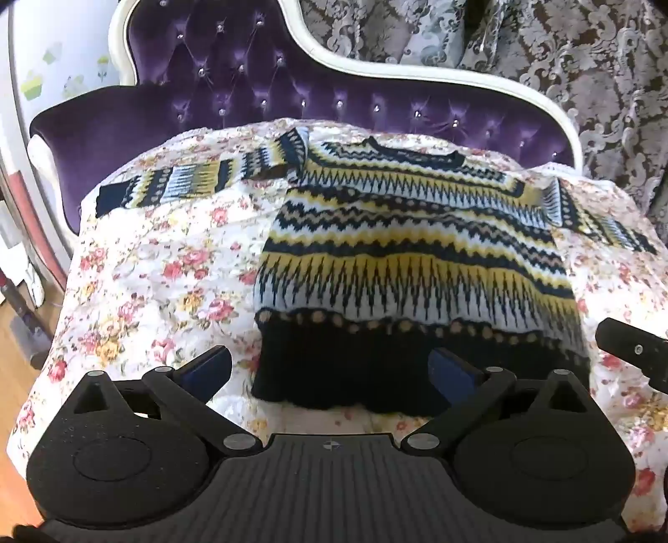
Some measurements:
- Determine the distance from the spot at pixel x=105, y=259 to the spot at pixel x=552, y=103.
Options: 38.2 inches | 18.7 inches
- 38.2 inches
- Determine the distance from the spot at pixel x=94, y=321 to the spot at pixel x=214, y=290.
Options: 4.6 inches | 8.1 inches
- 4.6 inches
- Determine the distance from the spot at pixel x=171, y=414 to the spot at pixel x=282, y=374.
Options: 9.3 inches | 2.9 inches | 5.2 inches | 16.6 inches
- 5.2 inches
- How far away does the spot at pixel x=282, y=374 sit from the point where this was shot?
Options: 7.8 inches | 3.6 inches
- 7.8 inches
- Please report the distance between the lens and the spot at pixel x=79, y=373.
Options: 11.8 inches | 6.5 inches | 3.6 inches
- 6.5 inches
